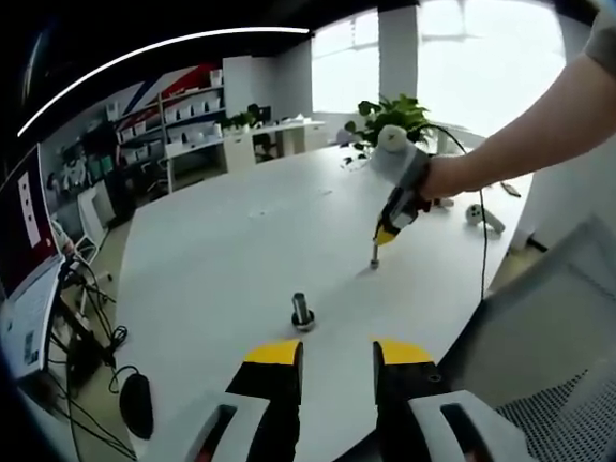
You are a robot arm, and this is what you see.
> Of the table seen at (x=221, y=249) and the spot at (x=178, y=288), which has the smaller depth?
Looks like the spot at (x=178, y=288).
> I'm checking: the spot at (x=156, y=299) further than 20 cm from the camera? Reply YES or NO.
YES
